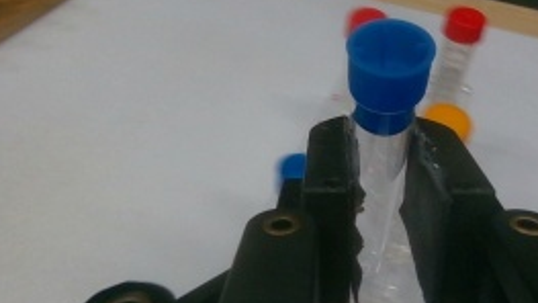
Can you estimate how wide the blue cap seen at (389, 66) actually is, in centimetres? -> It measures about 1.4 centimetres.
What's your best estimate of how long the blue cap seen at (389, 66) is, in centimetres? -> 2.2 centimetres, roughly.
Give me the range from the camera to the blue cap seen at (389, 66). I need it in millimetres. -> It's roughly 77 millimetres from the lens.
